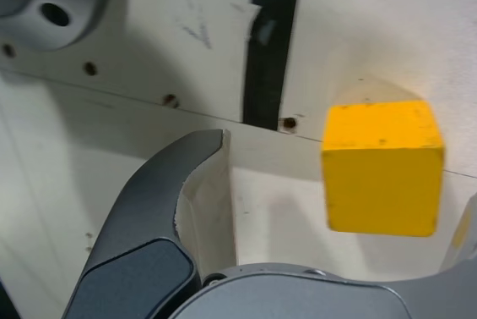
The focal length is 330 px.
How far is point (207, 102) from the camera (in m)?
0.173
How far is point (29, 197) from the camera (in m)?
0.281
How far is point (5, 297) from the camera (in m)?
0.871
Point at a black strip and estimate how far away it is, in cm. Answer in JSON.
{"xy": [271, 55], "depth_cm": 14.9}
